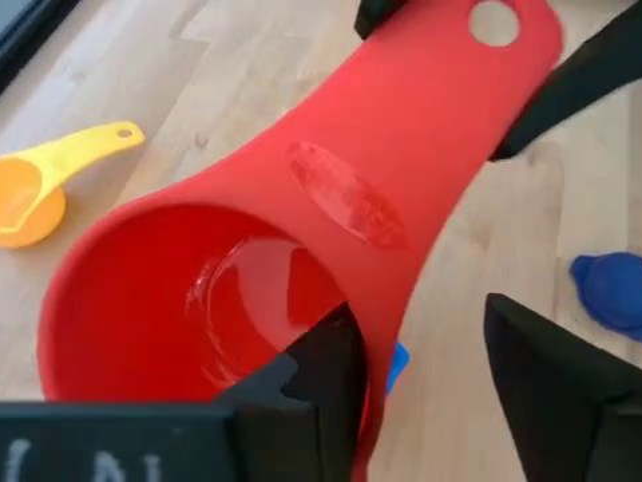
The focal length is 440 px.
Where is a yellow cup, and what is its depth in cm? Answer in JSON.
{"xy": [10, 194], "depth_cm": 31.3}
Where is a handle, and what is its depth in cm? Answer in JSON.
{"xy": [63, 155], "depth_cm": 30.8}
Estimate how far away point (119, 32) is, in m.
0.411
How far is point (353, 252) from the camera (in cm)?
7.9
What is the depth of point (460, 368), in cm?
26.8
